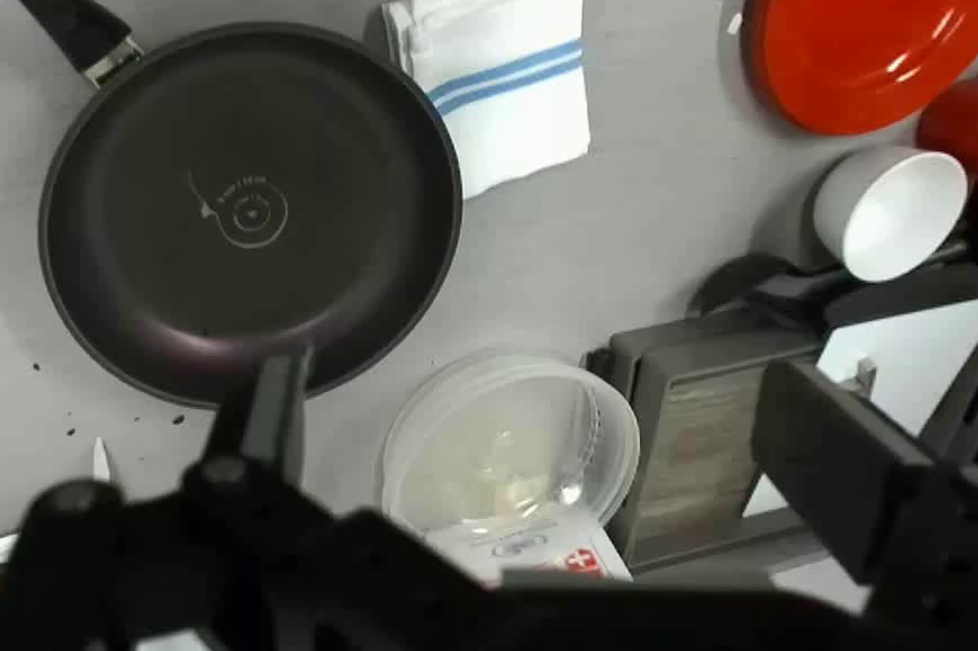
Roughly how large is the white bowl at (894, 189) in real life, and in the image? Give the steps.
Actual span ≈ 11.8 cm
Edge pixels: (848, 157), (935, 249)
Span in the image = sqrt((935 - 848)^2 + (249 - 157)^2) = 127 px
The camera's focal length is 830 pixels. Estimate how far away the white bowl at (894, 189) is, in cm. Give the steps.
Distance = focal length * actual span / span in the image = 830 * 11.8 / 127 = 77.1 cm
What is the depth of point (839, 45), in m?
0.693
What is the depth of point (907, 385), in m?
0.828
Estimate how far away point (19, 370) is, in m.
0.669
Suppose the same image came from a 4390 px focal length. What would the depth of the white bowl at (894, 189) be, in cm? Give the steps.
Distance = focal length * actual span / span in the image = 4390 * 11.8 / 127 = 407.9 cm
